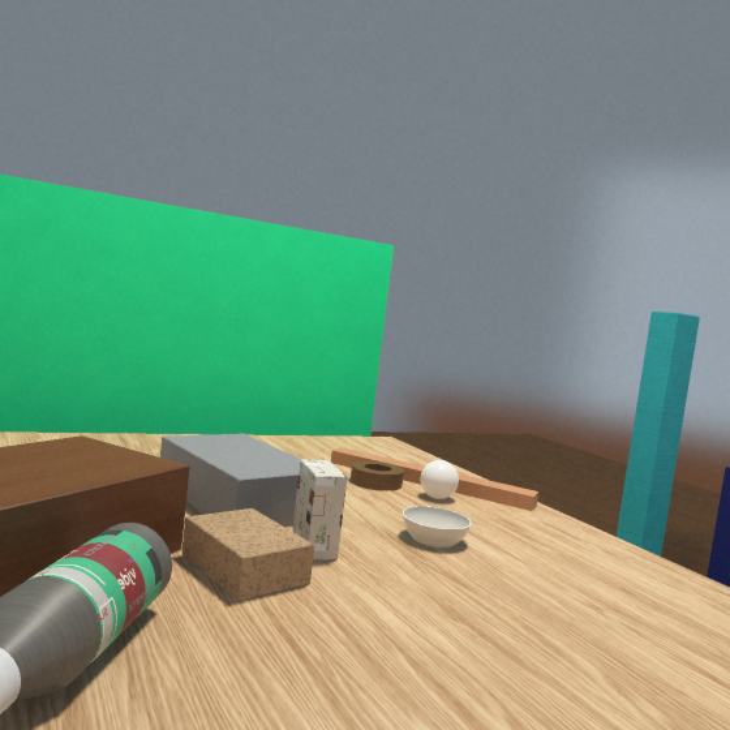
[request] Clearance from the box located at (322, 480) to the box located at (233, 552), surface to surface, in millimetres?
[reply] 23 millimetres.
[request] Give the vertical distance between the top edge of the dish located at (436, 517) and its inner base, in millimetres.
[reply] 19 millimetres.
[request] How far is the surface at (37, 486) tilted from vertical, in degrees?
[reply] 90°.
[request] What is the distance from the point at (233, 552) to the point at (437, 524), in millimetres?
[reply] 243 millimetres.
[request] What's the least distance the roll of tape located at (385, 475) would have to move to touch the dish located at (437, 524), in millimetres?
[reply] 116 millimetres.
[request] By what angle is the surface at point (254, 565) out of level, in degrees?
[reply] 90°.
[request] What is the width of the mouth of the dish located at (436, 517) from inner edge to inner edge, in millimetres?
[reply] 60 millimetres.
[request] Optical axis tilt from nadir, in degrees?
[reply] 85°.
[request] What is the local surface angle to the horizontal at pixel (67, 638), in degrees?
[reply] 68°.
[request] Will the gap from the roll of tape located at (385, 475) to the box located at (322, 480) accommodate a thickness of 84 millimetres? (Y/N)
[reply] Y.
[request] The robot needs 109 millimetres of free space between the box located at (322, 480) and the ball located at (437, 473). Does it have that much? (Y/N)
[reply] Y.
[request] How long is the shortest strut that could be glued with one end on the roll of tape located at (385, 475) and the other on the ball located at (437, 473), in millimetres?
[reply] 24 millimetres.
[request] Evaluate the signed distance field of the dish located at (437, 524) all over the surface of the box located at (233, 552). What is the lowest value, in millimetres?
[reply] 130 millimetres.
